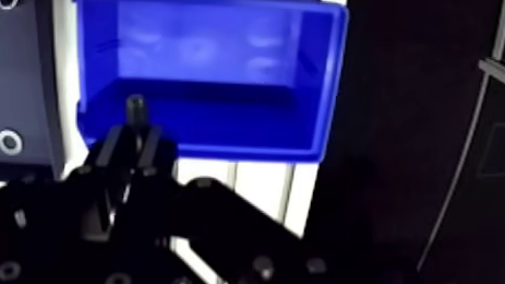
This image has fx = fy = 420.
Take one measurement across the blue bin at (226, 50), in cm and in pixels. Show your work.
Actual size ~ 17.1 cm
Edges: (79, 65), (339, 77)
Apparent size = sqrt((339 - 79)**2 + (77 - 65)**2) = 260 px
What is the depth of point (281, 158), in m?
0.263
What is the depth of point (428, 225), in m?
1.620
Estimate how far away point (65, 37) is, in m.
0.303
